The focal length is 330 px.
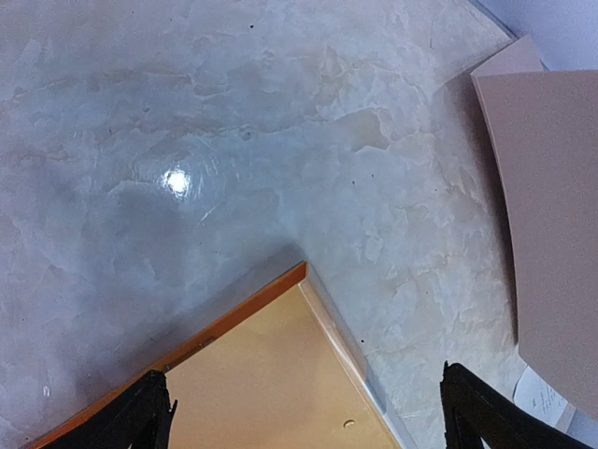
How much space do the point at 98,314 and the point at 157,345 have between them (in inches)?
1.46

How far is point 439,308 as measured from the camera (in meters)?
0.248

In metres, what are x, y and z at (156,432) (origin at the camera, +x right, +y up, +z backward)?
(-0.044, -0.064, -0.081)

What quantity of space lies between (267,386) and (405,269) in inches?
4.94

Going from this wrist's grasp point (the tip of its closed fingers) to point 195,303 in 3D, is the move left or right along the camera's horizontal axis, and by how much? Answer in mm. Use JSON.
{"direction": "left", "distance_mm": 59}

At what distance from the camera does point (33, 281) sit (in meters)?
0.135

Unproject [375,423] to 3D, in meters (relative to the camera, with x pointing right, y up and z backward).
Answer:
(0.054, -0.142, -0.204)

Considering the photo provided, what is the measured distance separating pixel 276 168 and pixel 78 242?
0.117 m

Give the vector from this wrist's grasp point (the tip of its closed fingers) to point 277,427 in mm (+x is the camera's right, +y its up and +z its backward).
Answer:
(-15, -72, -81)

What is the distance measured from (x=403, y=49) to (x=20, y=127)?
262mm

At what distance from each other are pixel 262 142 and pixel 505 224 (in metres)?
0.251

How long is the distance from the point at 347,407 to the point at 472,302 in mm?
153

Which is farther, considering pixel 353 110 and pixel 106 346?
pixel 353 110

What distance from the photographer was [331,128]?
0.657 feet

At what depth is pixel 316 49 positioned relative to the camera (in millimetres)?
193

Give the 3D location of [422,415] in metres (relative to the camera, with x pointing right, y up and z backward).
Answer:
(0.112, -0.174, -0.253)

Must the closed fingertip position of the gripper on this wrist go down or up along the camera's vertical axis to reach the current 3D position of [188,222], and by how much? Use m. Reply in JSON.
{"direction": "up", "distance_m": 0.052}

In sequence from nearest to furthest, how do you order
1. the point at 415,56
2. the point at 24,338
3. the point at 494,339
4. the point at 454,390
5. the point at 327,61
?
1. the point at 454,390
2. the point at 24,338
3. the point at 327,61
4. the point at 415,56
5. the point at 494,339

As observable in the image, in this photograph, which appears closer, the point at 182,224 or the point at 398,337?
the point at 182,224

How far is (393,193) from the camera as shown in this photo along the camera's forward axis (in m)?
0.221

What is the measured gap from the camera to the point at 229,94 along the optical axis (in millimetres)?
174

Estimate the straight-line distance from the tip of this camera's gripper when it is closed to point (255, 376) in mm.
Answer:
82

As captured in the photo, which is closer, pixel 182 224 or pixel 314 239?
pixel 182 224

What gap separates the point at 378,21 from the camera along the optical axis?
8.35 inches

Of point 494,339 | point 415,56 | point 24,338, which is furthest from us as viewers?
point 494,339

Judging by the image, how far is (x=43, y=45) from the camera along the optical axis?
0.127 meters

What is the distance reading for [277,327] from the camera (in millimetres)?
168
